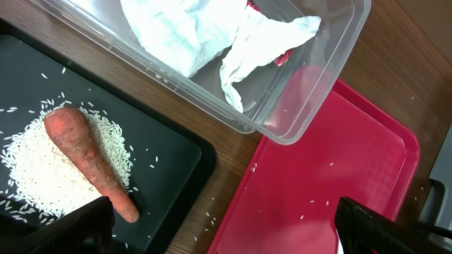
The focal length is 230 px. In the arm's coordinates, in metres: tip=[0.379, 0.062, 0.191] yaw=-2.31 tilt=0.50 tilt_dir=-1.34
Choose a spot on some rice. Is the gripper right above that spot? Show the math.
Rice: pixel (55, 189)
Going straight down, the gripper lands at: (177, 147)
Offset right in the image ~ -0.132 m
Offset up in the image ~ -0.043 m
Image right, in the arm's axes = (cos(yaw), sin(yaw)) = (cos(-2.31), sin(-2.31)) = (-0.674, -0.739)
Image up, in the arm's axes = (-sin(yaw), cos(yaw)) = (0.739, -0.674)
Move = offset right * image right + offset up * image up = -0.132 * (-0.674, -0.739) + (-0.043) * (0.739, -0.674) = (0.057, 0.127) m
New position = tip + move = (0.379, 0.062) + (0.057, 0.127) = (0.436, 0.189) m
Length of the move = sqrt(0.057**2 + 0.127**2) = 0.139 m
Lined up (within 0.02 m)? 0.139 >= 0.02, so no
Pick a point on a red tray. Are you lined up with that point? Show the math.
Red tray: pixel (352, 159)
Going straight down, the gripper lands at: (177, 147)
Offset right in the image ~ 0.278 m
Offset up in the image ~ -0.028 m
Image right, in the arm's axes = (cos(yaw), sin(yaw)) = (cos(-2.31), sin(-2.31)) = (-0.674, -0.739)
Image up, in the arm's axes = (-sin(yaw), cos(yaw)) = (0.739, -0.674)
Move = offset right * image right + offset up * image up = 0.278 * (-0.674, -0.739) + (-0.028) * (0.739, -0.674) = (-0.208, -0.187) m
New position = tip + move = (0.379, 0.062) + (-0.208, -0.187) = (0.171, -0.125) m
Length of the move = sqrt((-0.208)**2 + (-0.187)**2) = 0.280 m
Lined up (within 0.02 m)? 0.280 >= 0.02, so no
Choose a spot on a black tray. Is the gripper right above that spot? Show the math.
Black tray: pixel (170, 183)
Going straight down, the gripper lands at: (177, 147)
Offset right in the image ~ -0.009 m
Offset up in the image ~ -0.046 m
Image right, in the arm's axes = (cos(yaw), sin(yaw)) = (cos(-2.31), sin(-2.31)) = (-0.674, -0.739)
Image up, in the arm's axes = (-sin(yaw), cos(yaw)) = (0.739, -0.674)
Move = offset right * image right + offset up * image up = -0.009 * (-0.674, -0.739) + (-0.046) * (0.739, -0.674) = (-0.028, 0.038) m
New position = tip + move = (0.379, 0.062) + (-0.028, 0.038) = (0.351, 0.100) m
Length of the move = sqrt((-0.028)**2 + 0.038**2) = 0.047 m
Lined up (within 0.02 m)? 0.047 >= 0.02, so no
